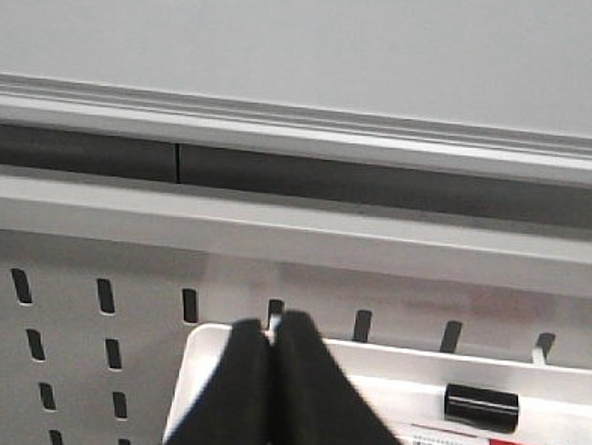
[request] Estimate the distance from the camera to the loose black cap at (481, 405).
[reply] 351 mm.
[request] Estimate depth: point (565, 306).
[reply] 329 mm.
[request] which one closer to camera, point (330, 359) or point (88, 91)?
[reply] Point (330, 359).
[request] How far away from the viewer does point (228, 290) sit?
[reply] 347 mm.
[request] What distance is point (339, 261) from the camera at?
[reply] 316 mm.
[request] Camera distance of point (396, 409)?
[reply] 353 mm.
[request] 500 mm — is point (157, 377) closer than that to the camera?
[reply] Yep.
